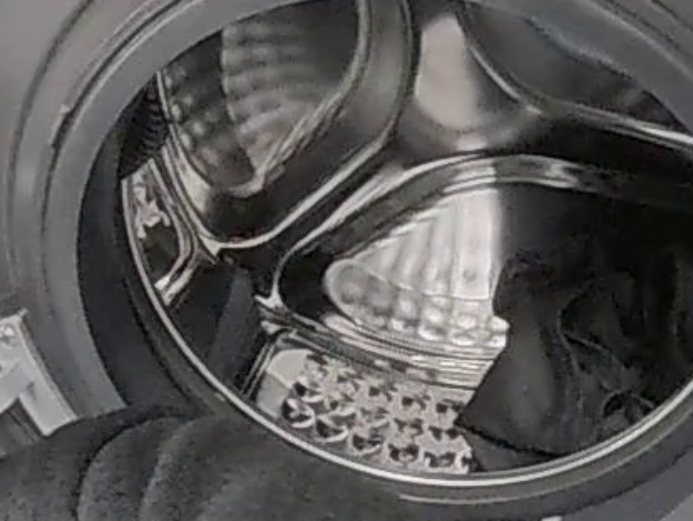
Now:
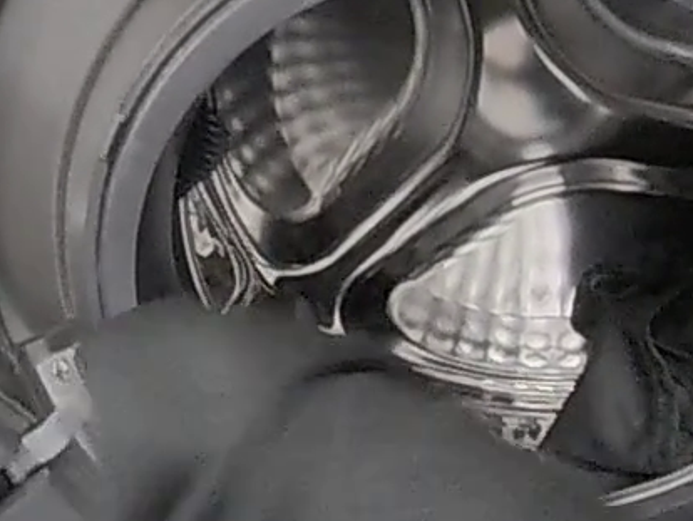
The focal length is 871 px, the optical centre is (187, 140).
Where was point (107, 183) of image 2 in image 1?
[53, 166]
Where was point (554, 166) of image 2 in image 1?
[487, 158]
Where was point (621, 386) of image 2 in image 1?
[533, 371]
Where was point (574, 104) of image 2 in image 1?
[506, 102]
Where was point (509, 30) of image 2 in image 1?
[447, 28]
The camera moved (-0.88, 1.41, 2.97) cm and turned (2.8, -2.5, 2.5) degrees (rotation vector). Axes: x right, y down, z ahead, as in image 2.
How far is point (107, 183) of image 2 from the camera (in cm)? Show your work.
In image 1: (53, 166)
Lens distortion: small
Without the rotation = (53, 166) rotated by (-2.8, 2.5, -2.5) degrees = (94, 213)
Disparity in y = 213 - 183 = 30 px
Pixels from centre = 213 - 140 = 73 px
Depth = (focal length * move down - pixels from centre * move ahead) / disparity = (871 * 1.41 - 73 * 2.97) / 30 = (1228.11 - 216.81) / 30 = 1011.3 / 30 = 33.7 cm
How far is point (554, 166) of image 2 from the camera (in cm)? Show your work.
In image 1: (487, 158)
Lens distortion: too large to triangulate
Estimated depth ≈ 54.4 cm
